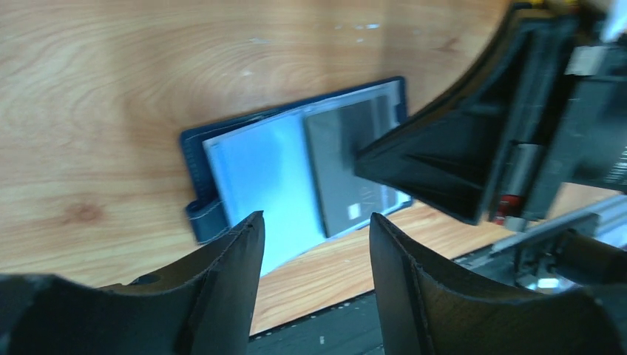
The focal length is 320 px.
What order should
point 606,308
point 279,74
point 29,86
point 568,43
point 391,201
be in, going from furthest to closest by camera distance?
1. point 391,201
2. point 279,74
3. point 29,86
4. point 568,43
5. point 606,308

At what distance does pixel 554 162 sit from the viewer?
5.13 inches

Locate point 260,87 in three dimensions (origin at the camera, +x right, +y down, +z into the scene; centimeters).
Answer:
(-3.4, -5.3, 18.4)

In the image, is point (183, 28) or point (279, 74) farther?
point (279, 74)

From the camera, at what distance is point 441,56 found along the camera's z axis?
9.56 inches

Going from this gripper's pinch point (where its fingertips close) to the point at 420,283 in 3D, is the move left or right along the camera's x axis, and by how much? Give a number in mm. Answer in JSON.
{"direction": "right", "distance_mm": 26}

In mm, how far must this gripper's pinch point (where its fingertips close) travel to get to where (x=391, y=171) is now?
67

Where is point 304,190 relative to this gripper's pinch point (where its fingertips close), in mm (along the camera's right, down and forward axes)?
(-8, -11, 56)

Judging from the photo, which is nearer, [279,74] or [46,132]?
[46,132]

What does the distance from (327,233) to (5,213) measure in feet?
0.55

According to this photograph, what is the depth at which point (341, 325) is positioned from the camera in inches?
10.84

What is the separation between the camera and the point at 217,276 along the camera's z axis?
0.257 feet

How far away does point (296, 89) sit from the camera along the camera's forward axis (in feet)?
0.64

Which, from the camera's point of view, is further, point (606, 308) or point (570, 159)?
point (570, 159)

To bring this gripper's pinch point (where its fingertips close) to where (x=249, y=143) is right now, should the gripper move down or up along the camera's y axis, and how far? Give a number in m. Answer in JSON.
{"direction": "up", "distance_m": 0.038}

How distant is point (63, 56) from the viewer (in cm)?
13.8

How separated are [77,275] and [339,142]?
164 millimetres

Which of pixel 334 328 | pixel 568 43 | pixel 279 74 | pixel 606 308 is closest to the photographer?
pixel 606 308

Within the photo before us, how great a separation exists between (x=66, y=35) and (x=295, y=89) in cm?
11.1

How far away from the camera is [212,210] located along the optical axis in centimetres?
18.0

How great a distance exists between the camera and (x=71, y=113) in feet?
0.47

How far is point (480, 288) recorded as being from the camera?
6.7cm

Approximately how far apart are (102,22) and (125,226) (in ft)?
0.33

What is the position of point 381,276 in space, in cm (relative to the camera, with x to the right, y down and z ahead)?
(2.3, 3.5, 11.8)

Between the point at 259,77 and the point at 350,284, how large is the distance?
18.0 centimetres

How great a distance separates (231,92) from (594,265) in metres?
0.46

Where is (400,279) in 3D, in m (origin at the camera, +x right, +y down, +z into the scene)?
(0.024, 0.029, 0.093)
